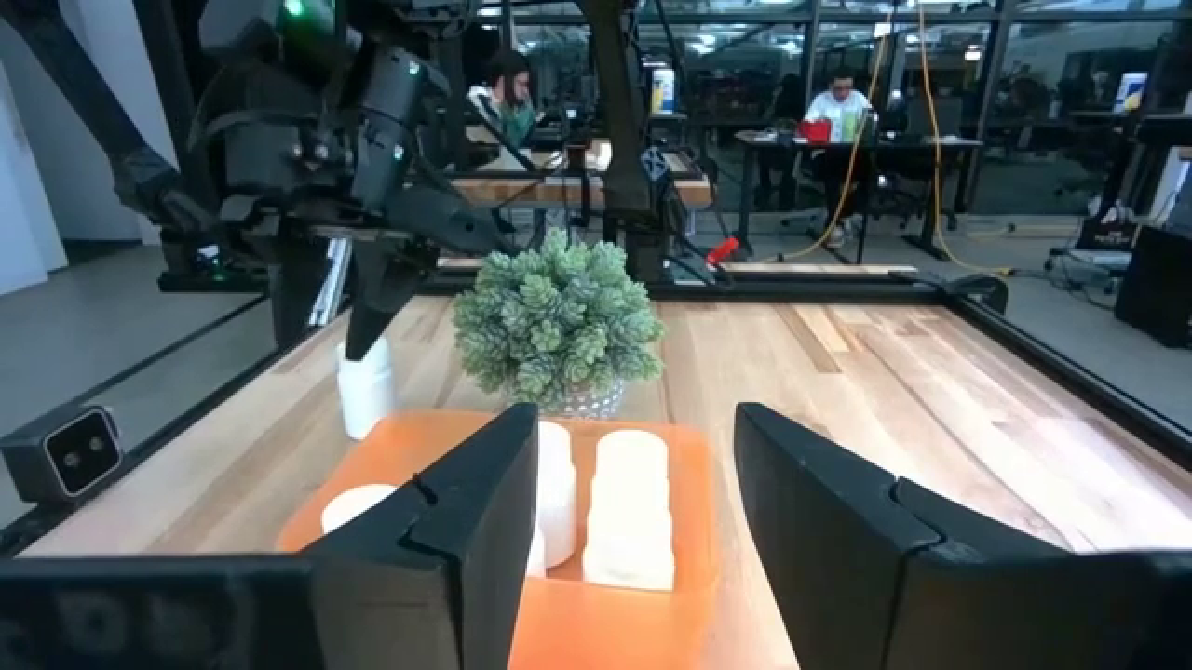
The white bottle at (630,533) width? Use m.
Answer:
0.033 m
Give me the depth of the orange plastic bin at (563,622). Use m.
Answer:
0.234 m
